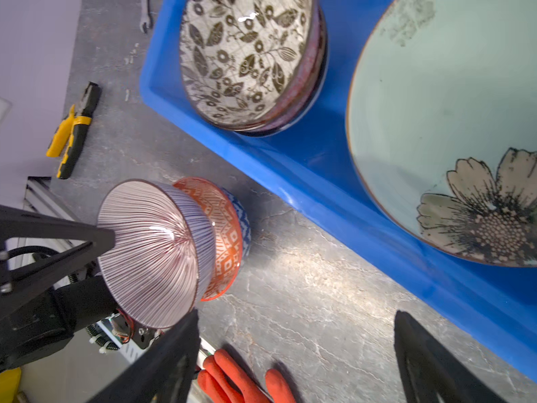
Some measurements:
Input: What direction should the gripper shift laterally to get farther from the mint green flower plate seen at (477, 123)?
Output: left
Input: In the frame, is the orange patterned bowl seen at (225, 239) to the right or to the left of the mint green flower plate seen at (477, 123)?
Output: left
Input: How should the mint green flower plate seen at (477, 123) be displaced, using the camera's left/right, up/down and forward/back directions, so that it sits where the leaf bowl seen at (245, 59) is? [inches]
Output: 6.9 left, 2.7 up, 1.9 forward
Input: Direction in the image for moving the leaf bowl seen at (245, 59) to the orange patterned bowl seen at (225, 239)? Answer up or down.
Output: down
